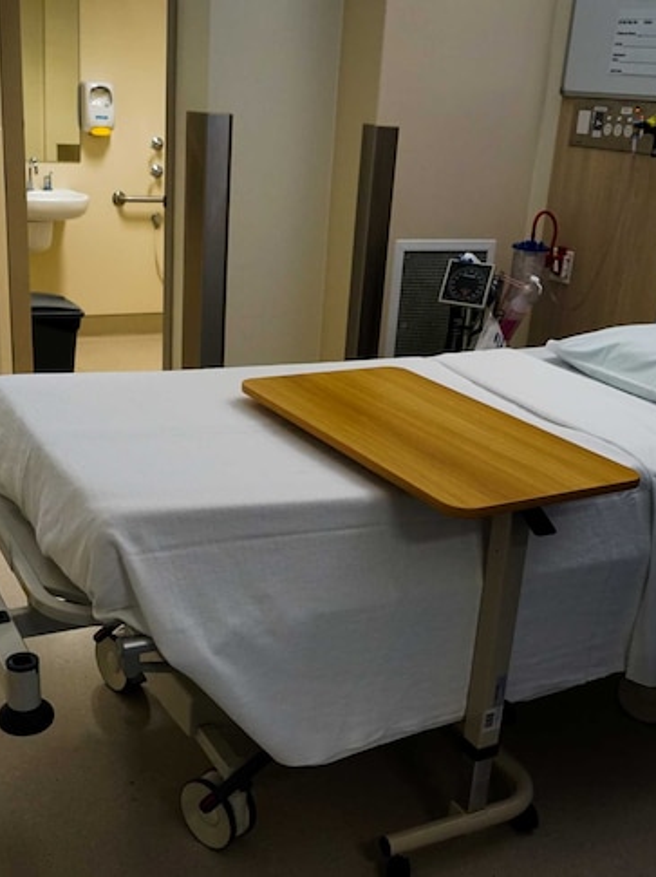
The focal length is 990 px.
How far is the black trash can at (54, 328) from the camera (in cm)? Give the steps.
Edges: (57, 294), (57, 373)
True size ≈ 33.3 cm
Size in pixels = 373 − 294 = 79 px
Depth = focal length × true size ÷ size in pixels = 990 × 33.3 ÷ 79 = 417.3 cm
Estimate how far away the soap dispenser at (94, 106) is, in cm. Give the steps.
Edges: (97, 81), (97, 137)
True size ≈ 28.2 cm
Size in pixels = 137 − 81 = 56 px
Depth = focal length × true size ÷ size in pixels = 990 × 28.2 ÷ 56 = 498.5 cm
